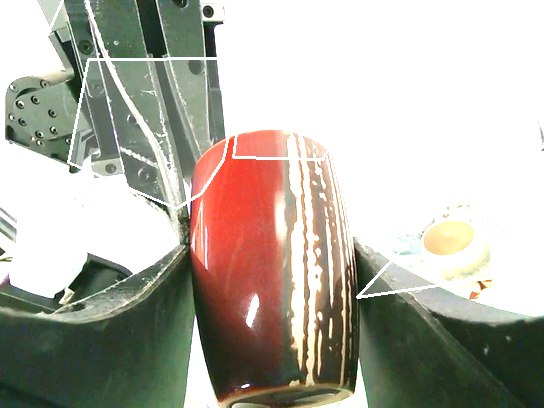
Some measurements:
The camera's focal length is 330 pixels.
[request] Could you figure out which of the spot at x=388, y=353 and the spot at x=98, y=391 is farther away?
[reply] the spot at x=388, y=353
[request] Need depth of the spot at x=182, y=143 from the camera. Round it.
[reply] roughly 14 centimeters
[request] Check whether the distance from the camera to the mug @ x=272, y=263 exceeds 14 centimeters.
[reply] no
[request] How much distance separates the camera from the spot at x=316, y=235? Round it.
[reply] roughly 10 centimeters
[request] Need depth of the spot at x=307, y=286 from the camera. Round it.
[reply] roughly 10 centimeters
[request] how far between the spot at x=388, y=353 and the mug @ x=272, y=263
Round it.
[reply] roughly 4 centimeters
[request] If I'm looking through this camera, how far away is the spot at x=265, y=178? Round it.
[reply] roughly 11 centimeters
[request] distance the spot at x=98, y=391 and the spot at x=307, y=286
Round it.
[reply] roughly 6 centimeters
